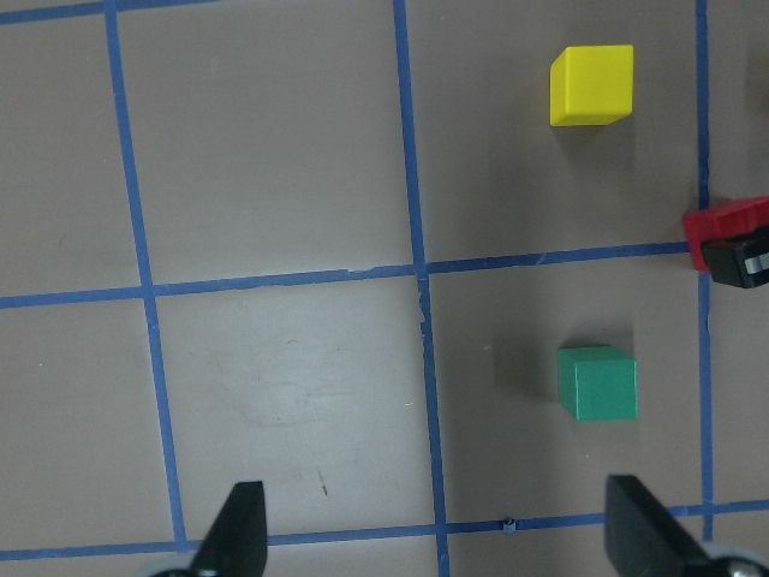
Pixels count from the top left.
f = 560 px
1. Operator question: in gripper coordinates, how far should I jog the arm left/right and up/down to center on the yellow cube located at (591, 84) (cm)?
right by 14.0 centimetres, then up by 18.3 centimetres
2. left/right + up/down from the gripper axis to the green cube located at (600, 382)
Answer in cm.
right by 15.7 centimetres, then down by 4.6 centimetres
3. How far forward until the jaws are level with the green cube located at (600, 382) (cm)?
~28.0 centimetres
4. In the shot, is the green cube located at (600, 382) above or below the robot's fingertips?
above
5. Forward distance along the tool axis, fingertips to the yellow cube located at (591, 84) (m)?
~0.274 metres
